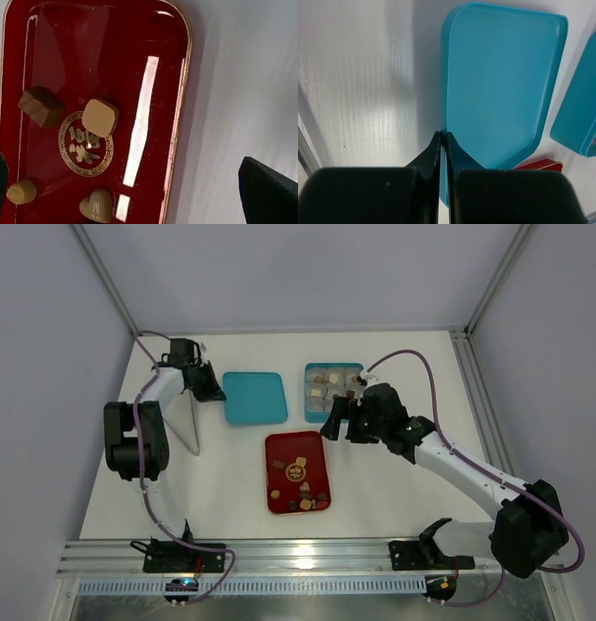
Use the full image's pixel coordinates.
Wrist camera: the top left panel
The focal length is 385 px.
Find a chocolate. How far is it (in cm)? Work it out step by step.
Position in the image: (101, 117)
Edge pixels: (92, 133), (107, 102)
Size in the image = sqrt((107 - 92)^2 + (133 - 102)^2) = 34 px
Physical size ≈ 2.8 cm
Distance from the camera = focal length * physical size / size in the image = 385 * 2.8 / 34 = 31.7 cm
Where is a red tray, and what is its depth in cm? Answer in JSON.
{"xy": [157, 80], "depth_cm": 27.8}
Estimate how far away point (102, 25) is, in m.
0.30
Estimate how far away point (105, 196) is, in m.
0.31
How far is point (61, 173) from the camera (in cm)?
33.5
